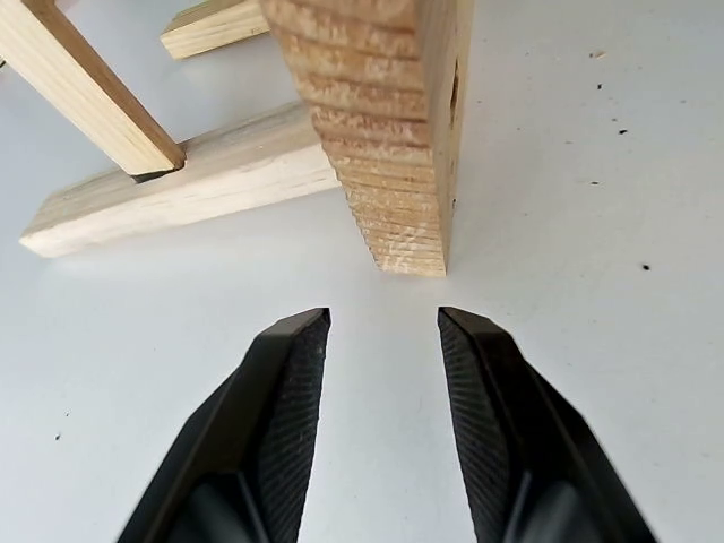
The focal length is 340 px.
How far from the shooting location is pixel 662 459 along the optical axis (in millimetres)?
94

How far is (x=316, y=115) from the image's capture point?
0.080 metres

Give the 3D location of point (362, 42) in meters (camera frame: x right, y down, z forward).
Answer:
(-0.002, -0.047, 0.065)

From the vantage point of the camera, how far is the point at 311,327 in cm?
8.0

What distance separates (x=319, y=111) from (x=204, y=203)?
12.4 centimetres

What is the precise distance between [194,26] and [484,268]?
0.304m

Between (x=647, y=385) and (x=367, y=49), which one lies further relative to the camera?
(x=647, y=385)

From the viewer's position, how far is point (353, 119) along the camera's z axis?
3.10 inches

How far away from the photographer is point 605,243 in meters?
0.123

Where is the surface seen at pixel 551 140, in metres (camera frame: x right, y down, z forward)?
(0.077, -0.066, 0.148)

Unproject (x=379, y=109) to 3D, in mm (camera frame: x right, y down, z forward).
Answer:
(1, -41, 76)

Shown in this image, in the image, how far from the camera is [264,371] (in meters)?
0.065

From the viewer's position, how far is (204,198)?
0.175 metres

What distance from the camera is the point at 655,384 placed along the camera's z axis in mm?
103

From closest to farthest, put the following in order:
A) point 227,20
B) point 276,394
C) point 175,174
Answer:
point 276,394
point 175,174
point 227,20

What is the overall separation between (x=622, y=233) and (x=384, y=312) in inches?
3.55

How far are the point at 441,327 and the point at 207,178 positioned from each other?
14.1 cm

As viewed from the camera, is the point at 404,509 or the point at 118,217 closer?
the point at 404,509

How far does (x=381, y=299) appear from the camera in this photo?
0.439ft

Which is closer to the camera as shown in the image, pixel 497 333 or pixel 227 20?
pixel 497 333

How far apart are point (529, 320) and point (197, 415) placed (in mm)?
103

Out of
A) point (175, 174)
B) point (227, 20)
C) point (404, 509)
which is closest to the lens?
point (404, 509)

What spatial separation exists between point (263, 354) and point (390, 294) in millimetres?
72
